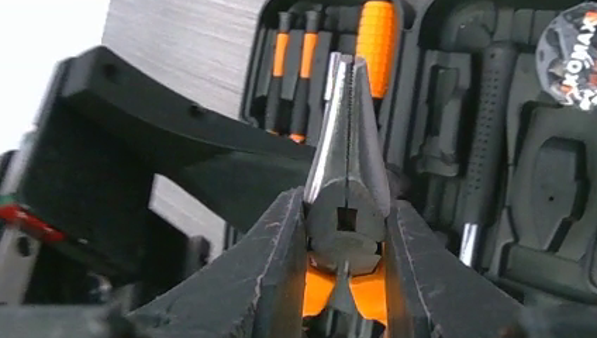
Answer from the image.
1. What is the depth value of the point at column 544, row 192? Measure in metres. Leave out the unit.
0.313
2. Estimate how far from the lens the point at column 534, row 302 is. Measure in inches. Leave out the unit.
12.8
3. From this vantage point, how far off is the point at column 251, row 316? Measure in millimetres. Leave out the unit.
82
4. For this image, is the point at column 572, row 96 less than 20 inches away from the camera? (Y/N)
Y
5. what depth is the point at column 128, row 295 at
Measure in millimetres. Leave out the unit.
209
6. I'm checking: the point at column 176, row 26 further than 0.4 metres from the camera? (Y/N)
Y
